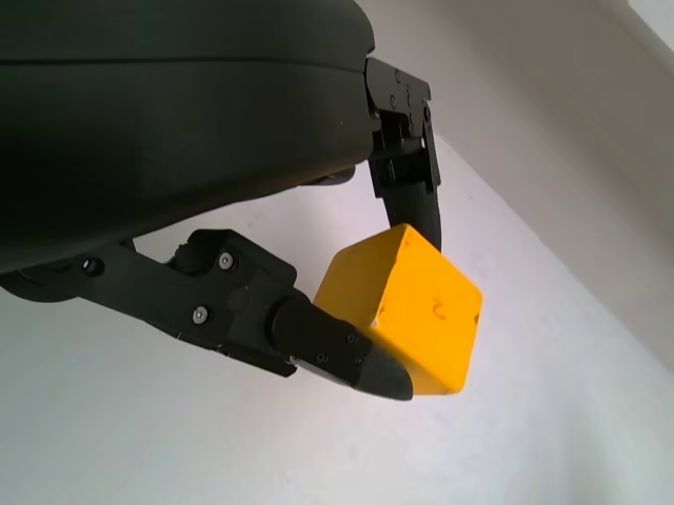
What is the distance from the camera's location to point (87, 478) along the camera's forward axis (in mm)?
135

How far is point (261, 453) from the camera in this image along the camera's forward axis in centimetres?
17.3

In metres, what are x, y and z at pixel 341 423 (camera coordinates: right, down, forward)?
(0.003, 0.086, 0.203)

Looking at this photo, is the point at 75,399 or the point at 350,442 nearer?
the point at 75,399

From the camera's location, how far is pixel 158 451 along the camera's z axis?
15.0cm

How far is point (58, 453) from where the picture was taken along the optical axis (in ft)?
0.438

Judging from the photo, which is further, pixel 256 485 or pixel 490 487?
pixel 490 487

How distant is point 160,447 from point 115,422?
0.061ft

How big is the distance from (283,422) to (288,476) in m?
0.022

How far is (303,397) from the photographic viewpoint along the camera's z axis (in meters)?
0.197

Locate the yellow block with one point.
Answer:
(405, 312)

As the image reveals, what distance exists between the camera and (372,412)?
21.8cm

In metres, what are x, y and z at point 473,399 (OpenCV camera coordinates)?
(0.092, 0.101, 0.275)

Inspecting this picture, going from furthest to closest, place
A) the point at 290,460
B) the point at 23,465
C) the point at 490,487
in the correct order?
the point at 490,487, the point at 290,460, the point at 23,465

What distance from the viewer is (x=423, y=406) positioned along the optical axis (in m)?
0.245

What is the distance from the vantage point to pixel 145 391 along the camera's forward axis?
0.518 feet

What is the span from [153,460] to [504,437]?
0.223 metres

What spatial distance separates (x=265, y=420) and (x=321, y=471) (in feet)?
0.114
